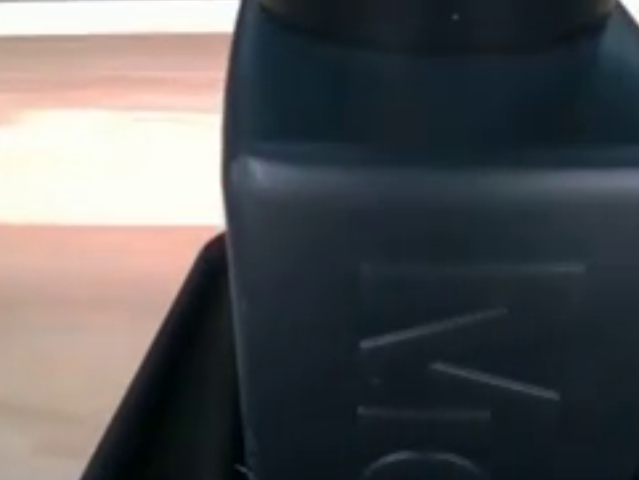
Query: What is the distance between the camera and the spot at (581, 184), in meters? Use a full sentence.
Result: The spot at (581, 184) lies at roughly 0.06 metres from the camera.
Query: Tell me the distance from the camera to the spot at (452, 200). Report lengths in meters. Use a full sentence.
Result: The picture puts the spot at (452, 200) at a depth of 0.06 metres.
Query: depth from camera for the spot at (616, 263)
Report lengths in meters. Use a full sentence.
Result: In camera coordinates, the spot at (616, 263) has a depth of 0.06 metres.
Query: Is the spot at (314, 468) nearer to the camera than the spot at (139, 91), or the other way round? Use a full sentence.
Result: Measured from the camera, the closer of the spot at (139, 91) and the spot at (314, 468) is the spot at (314, 468).
